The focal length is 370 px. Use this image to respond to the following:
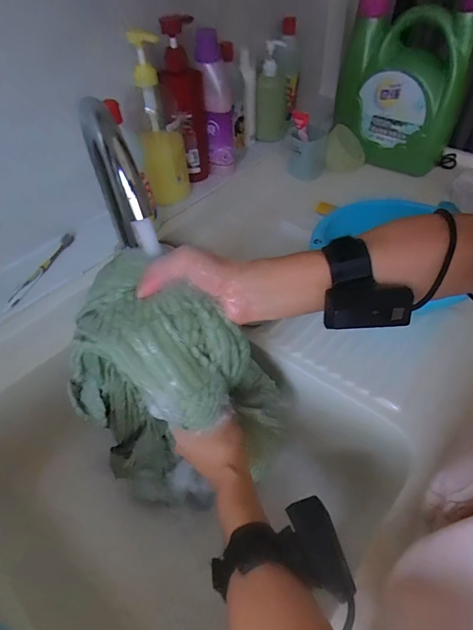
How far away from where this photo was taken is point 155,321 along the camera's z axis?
307mm

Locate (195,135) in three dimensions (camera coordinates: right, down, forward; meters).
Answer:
(-0.076, -0.329, 0.679)

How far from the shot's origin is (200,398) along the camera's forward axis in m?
0.33

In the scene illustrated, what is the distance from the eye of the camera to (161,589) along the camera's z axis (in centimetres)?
52.5

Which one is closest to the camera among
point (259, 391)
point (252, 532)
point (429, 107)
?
point (252, 532)

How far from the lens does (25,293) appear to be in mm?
555

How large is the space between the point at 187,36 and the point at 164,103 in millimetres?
100

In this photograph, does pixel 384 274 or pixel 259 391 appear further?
pixel 259 391

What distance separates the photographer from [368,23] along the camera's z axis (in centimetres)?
71.0

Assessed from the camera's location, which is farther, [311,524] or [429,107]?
[429,107]

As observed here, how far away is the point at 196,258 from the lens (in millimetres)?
315

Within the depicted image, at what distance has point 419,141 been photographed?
78.5 centimetres

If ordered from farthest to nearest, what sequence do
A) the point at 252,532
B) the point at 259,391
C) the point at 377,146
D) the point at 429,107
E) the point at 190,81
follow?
the point at 377,146 > the point at 429,107 > the point at 190,81 > the point at 259,391 > the point at 252,532

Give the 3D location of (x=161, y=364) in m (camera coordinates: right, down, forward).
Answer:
(-0.062, 0.041, 0.308)

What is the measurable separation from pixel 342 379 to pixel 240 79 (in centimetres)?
57.9

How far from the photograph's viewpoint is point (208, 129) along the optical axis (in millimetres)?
691

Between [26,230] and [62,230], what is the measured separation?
0.180 ft

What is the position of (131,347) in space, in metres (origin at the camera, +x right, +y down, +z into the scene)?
(-0.086, 0.026, 0.302)

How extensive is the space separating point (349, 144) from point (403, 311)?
660 mm

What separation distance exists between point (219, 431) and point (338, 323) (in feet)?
0.56

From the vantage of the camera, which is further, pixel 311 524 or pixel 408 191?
pixel 408 191

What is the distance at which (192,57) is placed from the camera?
0.60m

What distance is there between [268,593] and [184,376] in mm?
163
